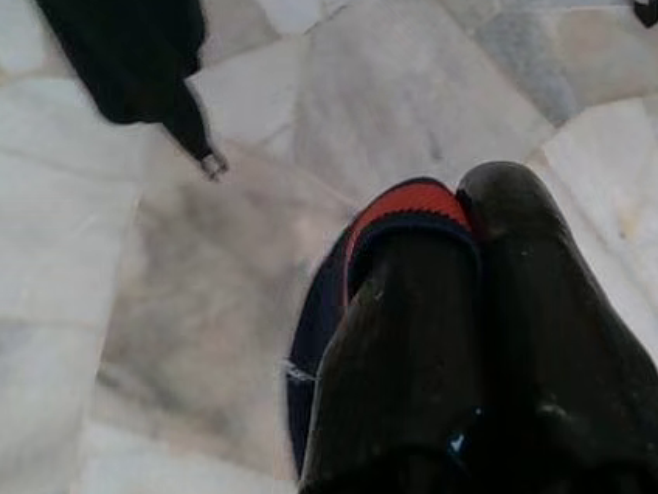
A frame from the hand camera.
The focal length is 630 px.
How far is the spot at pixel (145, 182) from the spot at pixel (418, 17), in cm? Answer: 39.7
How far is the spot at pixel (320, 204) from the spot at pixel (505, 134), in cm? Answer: 23.8
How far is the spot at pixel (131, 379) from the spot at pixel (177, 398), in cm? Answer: 5.5
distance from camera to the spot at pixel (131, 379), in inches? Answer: 27.2
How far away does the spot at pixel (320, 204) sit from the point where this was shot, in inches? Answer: 28.9
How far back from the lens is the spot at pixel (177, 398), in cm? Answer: 68.2
